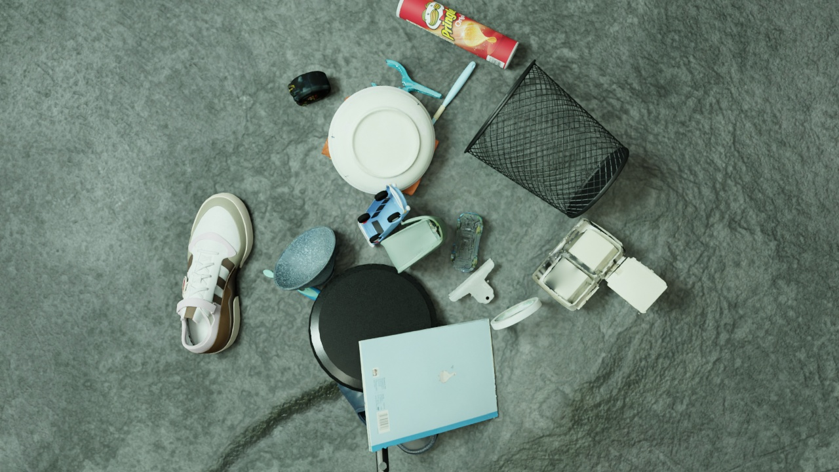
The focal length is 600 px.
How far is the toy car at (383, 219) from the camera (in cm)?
103.1
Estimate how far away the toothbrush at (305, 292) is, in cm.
110.3
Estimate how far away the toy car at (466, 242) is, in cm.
106.7
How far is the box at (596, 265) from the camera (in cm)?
100.8
